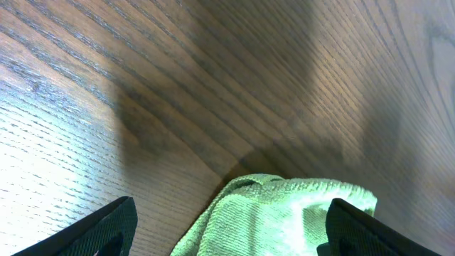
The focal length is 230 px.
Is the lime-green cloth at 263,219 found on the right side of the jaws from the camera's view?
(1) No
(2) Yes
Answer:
(2) Yes
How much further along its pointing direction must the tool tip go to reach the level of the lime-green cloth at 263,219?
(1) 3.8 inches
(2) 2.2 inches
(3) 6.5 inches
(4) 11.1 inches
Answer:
(2) 2.2 inches
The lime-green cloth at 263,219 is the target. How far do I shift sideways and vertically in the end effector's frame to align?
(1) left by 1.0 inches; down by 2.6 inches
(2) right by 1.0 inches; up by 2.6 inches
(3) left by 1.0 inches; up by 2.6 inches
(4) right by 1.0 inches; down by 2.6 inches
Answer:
(4) right by 1.0 inches; down by 2.6 inches
